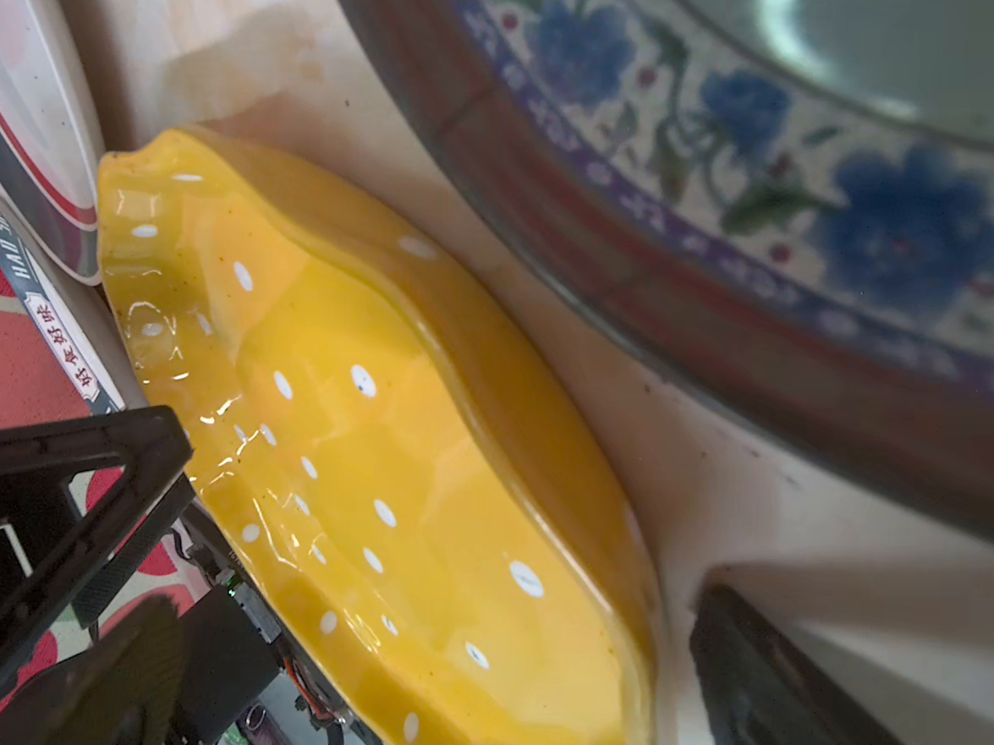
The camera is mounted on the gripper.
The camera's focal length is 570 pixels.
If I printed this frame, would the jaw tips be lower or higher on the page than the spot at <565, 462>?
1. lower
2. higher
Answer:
1
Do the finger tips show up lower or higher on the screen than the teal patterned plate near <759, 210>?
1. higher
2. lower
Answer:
2
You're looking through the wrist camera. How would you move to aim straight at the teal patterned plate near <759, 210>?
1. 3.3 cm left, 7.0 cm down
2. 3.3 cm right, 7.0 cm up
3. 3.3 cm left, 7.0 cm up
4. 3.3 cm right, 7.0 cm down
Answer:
2
